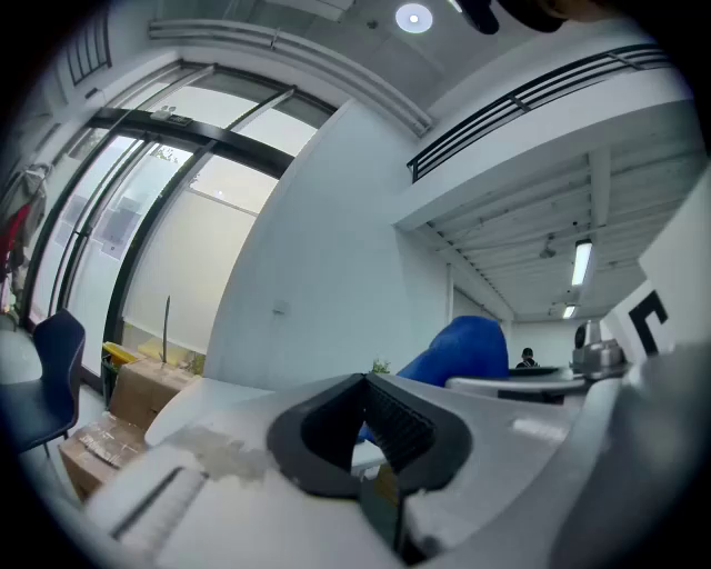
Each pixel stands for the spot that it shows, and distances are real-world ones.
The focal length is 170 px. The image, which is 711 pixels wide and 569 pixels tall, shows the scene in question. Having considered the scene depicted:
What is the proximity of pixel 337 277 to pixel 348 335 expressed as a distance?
18.01 inches

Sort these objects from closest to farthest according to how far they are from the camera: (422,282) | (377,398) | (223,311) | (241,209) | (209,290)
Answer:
(377,398), (223,311), (209,290), (241,209), (422,282)

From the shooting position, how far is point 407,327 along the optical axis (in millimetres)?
1589

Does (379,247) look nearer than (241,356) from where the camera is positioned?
No

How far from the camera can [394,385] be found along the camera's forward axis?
0.087m

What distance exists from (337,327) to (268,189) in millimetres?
1574

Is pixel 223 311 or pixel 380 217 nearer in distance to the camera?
pixel 223 311

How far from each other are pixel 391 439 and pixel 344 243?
1.394m

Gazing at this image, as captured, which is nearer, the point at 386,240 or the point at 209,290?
the point at 209,290

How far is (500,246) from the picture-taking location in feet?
5.884

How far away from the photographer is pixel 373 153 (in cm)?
186.3

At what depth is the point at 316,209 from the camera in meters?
1.302

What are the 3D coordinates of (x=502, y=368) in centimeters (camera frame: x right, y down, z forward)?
(11.1, 6.5, 9.9)

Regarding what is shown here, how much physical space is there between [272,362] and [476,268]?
302.2 centimetres

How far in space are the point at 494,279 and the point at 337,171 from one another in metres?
3.052

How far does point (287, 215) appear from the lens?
1166 millimetres

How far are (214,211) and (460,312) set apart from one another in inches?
135.83

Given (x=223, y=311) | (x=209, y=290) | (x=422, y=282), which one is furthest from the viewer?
(x=422, y=282)

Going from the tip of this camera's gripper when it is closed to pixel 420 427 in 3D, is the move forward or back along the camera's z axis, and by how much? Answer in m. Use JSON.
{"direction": "back", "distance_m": 0.057}

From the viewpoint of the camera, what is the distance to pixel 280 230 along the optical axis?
44.11 inches

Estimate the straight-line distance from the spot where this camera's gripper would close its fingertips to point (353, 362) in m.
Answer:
1.249

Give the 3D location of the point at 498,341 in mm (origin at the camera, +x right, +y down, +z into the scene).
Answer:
(112, 46, 110)

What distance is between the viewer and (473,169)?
0.972 m

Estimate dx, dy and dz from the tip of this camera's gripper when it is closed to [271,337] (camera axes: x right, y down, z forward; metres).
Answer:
(-0.576, 0.278, 0.862)

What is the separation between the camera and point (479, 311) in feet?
9.643

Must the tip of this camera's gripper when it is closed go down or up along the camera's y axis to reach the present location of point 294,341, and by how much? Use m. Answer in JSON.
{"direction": "down", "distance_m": 0.323}

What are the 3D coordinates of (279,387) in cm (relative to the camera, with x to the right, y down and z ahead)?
(-52.4, 65.9, 92.3)
